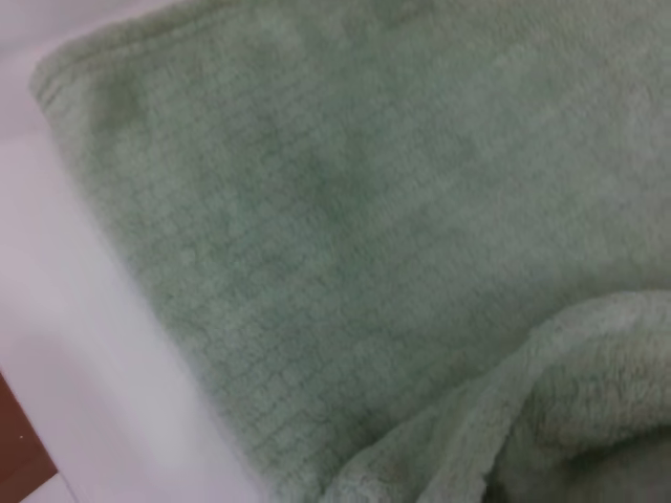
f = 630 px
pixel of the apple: not in view
the spot at pixel 504,314 z distance from camera: 0.277 m
the flat towel at 315,210 z distance from camera: 0.291 m
dist the spot at pixel 53,289 to the spot at pixel 225,297: 0.074 m
